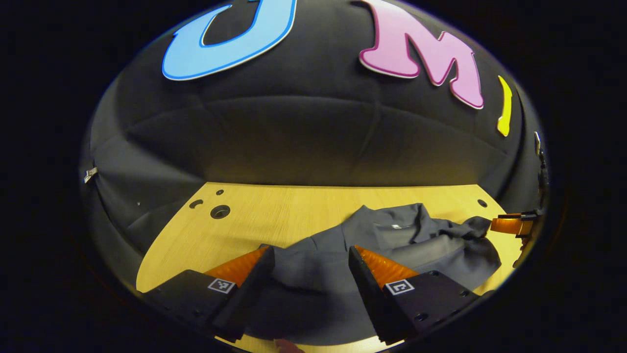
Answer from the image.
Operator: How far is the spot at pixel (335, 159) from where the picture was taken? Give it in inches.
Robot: around 13.6 in
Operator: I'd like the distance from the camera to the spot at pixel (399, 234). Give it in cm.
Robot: around 26.7 cm
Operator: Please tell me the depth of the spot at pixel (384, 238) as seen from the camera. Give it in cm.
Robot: around 26.1 cm
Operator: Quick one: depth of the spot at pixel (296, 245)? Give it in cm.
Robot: around 25.2 cm
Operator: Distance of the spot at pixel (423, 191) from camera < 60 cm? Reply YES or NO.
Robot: YES
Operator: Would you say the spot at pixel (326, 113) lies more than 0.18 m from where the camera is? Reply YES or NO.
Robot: YES
